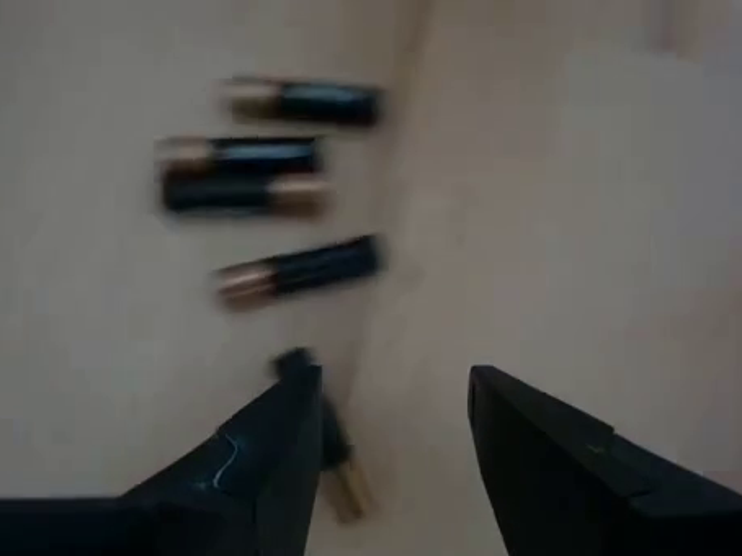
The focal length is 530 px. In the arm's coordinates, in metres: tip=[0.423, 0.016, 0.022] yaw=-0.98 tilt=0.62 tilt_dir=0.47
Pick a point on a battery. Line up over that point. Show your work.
Battery: pixel (340, 475)
Going straight down, the gripper lands at: (372, 398)
Error right in the image: about -0.008 m
Error up in the image: about -0.019 m
Image right, in the arm's axes = (cos(yaw), sin(yaw)) = (cos(-0.98), sin(-0.98)) = (0.557, -0.830)
Image up, in the arm's axes = (-sin(yaw), cos(yaw)) = (0.830, 0.557)
Move = error right * image right + error up * image up = -0.008 * (0.557, -0.830) + (-0.019) * (0.830, 0.557) = (-0.020, -0.004) m
Goal = tip + move = (0.423, 0.016) + (-0.020, -0.004) = (0.403, 0.012) m
Length of the move = sqrt((-0.020)^2 + (-0.004)^2) = 0.02040 m
Already lined up (within 0.02 m)? 0.02040 >= 0.02, so no
